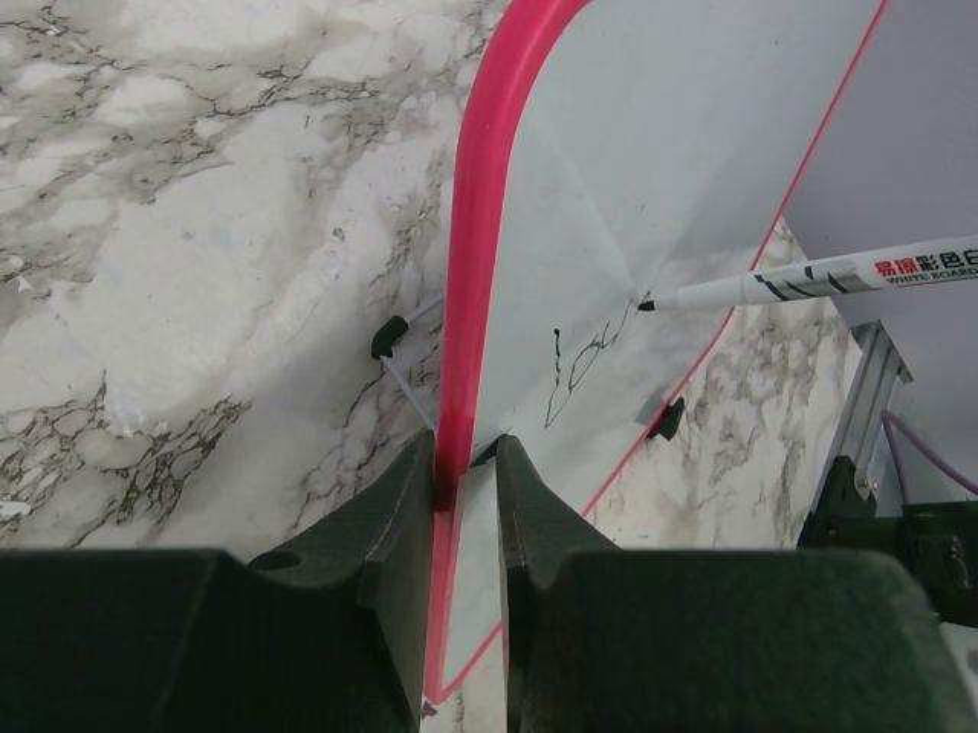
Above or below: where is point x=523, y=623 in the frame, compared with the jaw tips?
Below
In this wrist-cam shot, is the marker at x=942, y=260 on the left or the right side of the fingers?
Right
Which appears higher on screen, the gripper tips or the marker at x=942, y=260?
The marker at x=942, y=260
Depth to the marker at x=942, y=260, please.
Roughly 5.4 in
